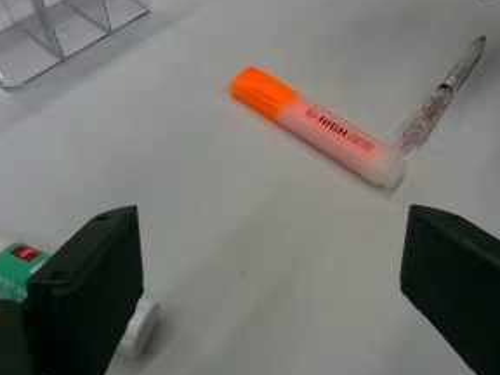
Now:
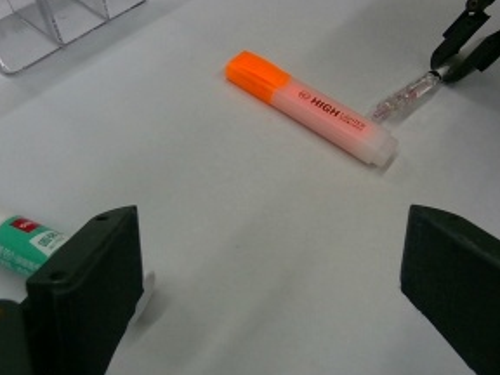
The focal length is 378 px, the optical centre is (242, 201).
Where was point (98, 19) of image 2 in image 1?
[100, 31]
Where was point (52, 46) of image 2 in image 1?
[53, 59]
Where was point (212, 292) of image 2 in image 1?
[218, 321]
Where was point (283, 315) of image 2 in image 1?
[291, 345]
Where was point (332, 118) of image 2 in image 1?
[340, 138]
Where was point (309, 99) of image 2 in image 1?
[317, 118]
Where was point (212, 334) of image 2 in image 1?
[218, 366]
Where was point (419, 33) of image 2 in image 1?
[426, 47]
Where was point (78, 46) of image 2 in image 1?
[80, 59]
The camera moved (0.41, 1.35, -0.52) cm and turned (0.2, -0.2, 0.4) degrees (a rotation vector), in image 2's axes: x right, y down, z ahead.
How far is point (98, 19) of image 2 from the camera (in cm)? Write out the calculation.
In image 1: (100, 31)
Lens distortion: small
Corrected for the turn = (100, 31) rotated by (-0.2, 0.2, -0.4) degrees = (101, 34)
Shift in y = 34 - 19 = 15 px
Pixels from centre = 34 - 201 = -167 px
Depth = (focal length · move down - pixels from centre · move ahead) / shift = (378 · 1.35 - (-167) · (-0.52)) / 15 = (510.3 - 86.84) / 15 = 423.46 / 15 = 28.2 cm
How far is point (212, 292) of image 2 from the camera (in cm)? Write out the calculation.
In image 1: (218, 321)
Lens distortion: small
Corrected for the turn = (218, 321) rotated by (-0.2, 0.2, -0.4) degrees = (220, 323)
Shift in y = 323 - 292 = 31 px
Pixels from centre = 323 - 201 = 122 px
Depth = (focal length · move down - pixels from centre · move ahead) / shift = (378 · 1.35 - 122 · (-0.52)) / 31 = (510.3 - (-63.44)) / 31 = 573.74 / 31 = 18.5 cm
